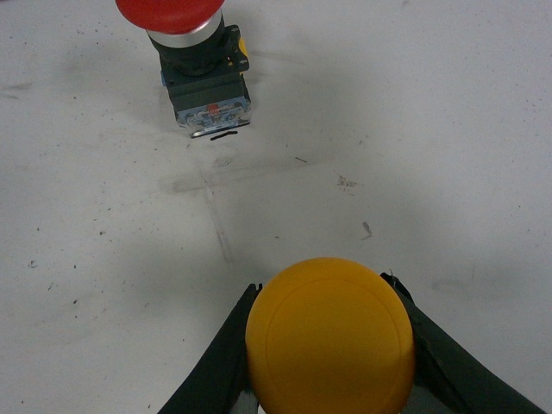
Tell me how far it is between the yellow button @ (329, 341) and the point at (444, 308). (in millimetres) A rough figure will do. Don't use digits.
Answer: one hundred five millimetres
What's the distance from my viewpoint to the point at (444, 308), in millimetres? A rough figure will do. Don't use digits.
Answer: one hundred fifty-three millimetres
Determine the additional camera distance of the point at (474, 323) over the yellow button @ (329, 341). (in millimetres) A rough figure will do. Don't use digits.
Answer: seventy-nine millimetres
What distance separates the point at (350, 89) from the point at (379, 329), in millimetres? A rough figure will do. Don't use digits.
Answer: one hundred forty-nine millimetres
